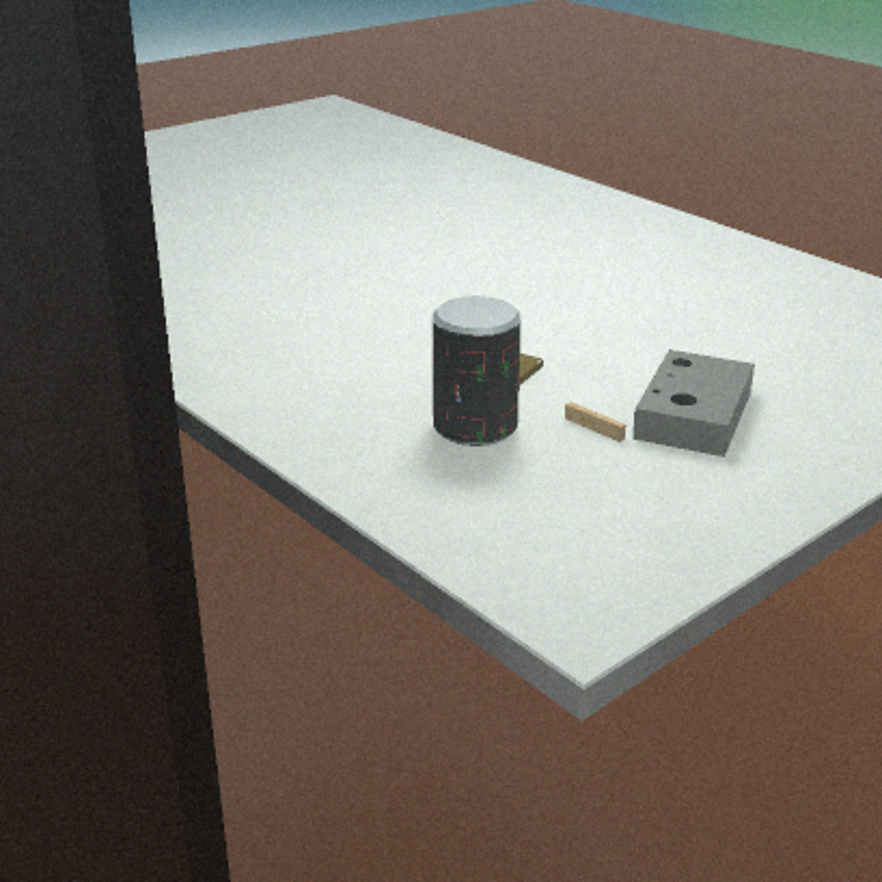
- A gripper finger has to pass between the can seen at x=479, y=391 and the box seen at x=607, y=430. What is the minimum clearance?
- About 4.3 cm
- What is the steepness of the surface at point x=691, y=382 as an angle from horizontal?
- About 1 degree
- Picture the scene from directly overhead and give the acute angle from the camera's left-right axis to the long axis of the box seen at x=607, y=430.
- About 44 degrees
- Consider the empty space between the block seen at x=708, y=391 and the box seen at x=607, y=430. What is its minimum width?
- About 0.7 cm
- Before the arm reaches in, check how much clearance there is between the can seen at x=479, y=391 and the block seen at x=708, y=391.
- About 9.9 cm
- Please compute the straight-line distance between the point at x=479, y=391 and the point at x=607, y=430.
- About 12.2 cm
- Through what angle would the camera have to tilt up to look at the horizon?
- About 30 degrees
